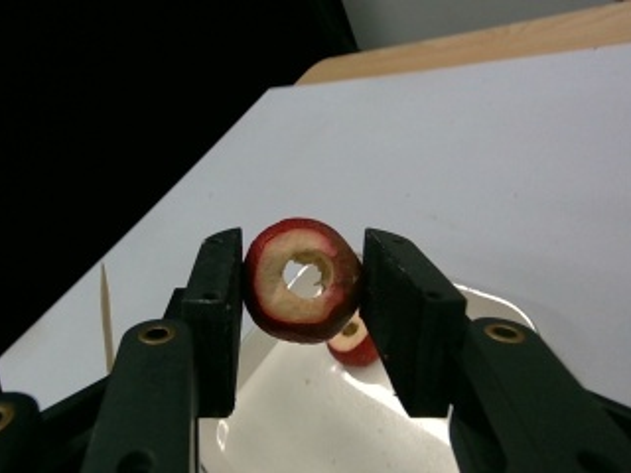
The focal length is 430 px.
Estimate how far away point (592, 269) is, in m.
0.200
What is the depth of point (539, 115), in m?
0.287
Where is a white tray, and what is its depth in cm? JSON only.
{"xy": [316, 420], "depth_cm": 22.3}
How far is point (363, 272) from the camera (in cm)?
9.9
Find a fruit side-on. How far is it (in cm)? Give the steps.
Location: (298, 320)
Endpoints: (301, 217), (301, 341)
Size in pixels = 341 - 217 = 124 px
Real size: about 2.7 cm
Depth = focal length * real size / size in pixels = 430 * 2.7 / 124 = 9.4 cm
